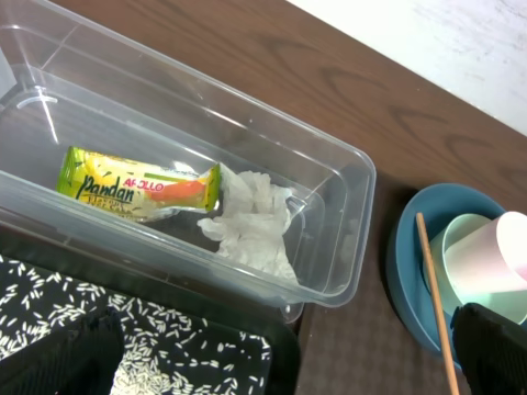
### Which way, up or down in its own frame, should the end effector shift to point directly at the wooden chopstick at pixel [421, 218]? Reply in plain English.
Move the gripper down.

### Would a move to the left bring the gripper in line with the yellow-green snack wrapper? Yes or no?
yes

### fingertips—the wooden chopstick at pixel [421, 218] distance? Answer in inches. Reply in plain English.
Estimated at 13.4 in.

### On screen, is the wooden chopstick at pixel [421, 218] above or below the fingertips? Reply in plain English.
The wooden chopstick at pixel [421, 218] appears above the fingertips in the 2D image.

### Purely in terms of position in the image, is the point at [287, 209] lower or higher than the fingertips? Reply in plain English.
In the image, the point at [287, 209] appears higher than the fingertips.

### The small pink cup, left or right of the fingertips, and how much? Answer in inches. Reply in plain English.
About 7.7 in right.

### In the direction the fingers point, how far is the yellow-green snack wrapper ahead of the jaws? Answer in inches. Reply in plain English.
8.3 in.

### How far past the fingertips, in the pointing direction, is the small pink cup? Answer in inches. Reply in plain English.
Approx. 7.6 in.

